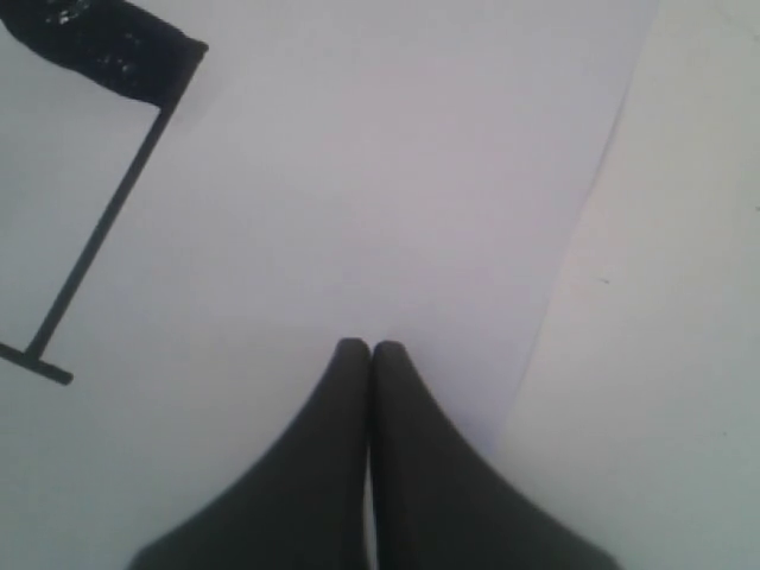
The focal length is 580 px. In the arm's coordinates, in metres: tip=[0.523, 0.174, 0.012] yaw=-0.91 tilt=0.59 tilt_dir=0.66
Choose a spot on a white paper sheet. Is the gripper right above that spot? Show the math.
White paper sheet: pixel (371, 171)
Going straight down, the gripper lands at: (375, 414)
Offset right in the picture ≈ -0.002 m
Offset up in the picture ≈ 0.057 m
Picture right, in the arm's axes = (cos(yaw), sin(yaw)) = (cos(-0.91), sin(-0.91)) = (0.614, -0.790)
Picture up, in the arm's axes = (-sin(yaw), cos(yaw)) = (0.790, 0.614)
Move = offset right × picture right + offset up × picture up = -0.002 × (0.614, -0.790) + 0.057 × (0.790, 0.614) = (0.044, 0.037) m
Goal = tip + move = (0.523, 0.174) + (0.044, 0.037) = (0.567, 0.211) m
Distance to move = √(0.044² + 0.037²) = 0.057 m
Lined up (within 0.02 m)? 0.057 ≥ 0.02, so no
